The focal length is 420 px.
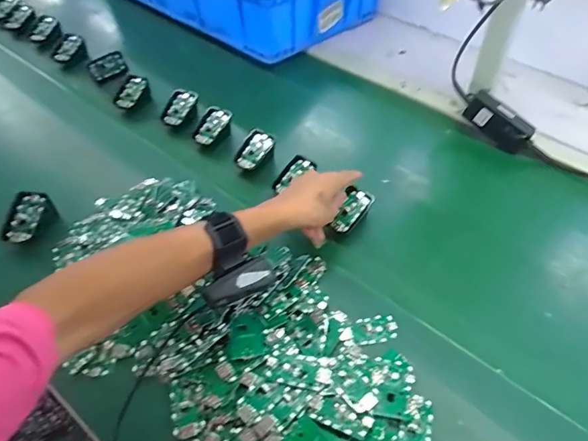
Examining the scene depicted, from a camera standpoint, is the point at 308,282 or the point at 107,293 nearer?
the point at 107,293

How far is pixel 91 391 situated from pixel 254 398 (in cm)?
17.6

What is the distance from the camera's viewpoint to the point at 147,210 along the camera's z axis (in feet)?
1.97

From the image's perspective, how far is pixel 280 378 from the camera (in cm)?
42.8

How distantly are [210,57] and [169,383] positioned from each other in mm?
717

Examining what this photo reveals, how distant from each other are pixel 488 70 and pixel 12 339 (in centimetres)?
69.2

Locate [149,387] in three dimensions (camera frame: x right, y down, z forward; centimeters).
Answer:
(-14.5, 17.0, 45.8)

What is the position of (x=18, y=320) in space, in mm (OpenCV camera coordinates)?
(-185, 68, 316)

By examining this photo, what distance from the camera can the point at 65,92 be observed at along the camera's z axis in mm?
855

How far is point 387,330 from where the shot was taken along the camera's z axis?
0.47 meters

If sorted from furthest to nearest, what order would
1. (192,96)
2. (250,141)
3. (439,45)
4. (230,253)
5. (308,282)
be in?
(439,45), (192,96), (250,141), (308,282), (230,253)

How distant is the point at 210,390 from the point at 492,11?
24.57 inches

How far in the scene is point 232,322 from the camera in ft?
1.55

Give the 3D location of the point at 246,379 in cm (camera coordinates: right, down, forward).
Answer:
(-4.5, 15.7, 43.1)

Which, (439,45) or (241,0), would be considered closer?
(241,0)

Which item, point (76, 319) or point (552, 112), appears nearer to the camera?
point (76, 319)

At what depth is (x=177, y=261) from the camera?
1.277ft

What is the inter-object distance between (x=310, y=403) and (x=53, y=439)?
1.983 feet

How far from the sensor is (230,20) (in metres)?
1.00

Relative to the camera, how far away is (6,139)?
0.86 m

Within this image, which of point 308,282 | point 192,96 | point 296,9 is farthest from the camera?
point 296,9

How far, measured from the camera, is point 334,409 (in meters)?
0.41

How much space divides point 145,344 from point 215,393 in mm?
102
